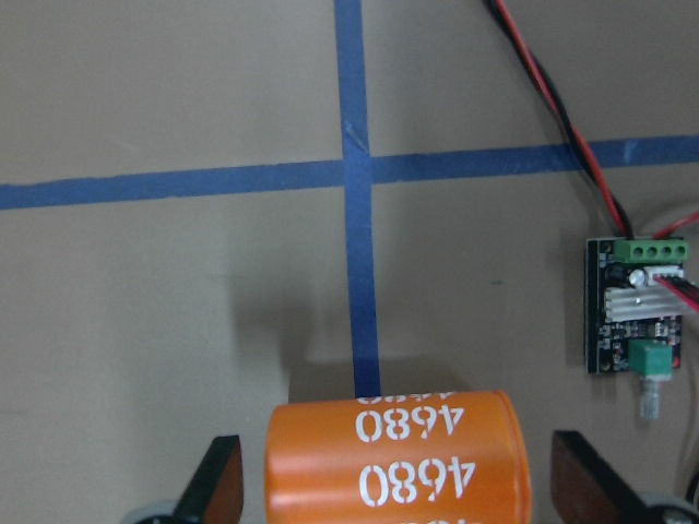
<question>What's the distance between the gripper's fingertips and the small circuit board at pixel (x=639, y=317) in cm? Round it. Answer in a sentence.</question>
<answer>I'd put it at 10 centimeters.</answer>
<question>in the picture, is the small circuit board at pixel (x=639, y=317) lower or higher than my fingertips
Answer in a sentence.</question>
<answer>In the picture, the small circuit board at pixel (x=639, y=317) appears higher than the fingertips.</answer>
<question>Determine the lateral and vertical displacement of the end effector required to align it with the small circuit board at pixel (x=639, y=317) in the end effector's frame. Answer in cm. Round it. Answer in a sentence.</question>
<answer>Shift 9 centimeters to the right and 4 centimeters up.</answer>
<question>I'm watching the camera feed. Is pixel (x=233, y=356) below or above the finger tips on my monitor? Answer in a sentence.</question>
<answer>In the photo, pixel (x=233, y=356) is above the finger tips.</answer>
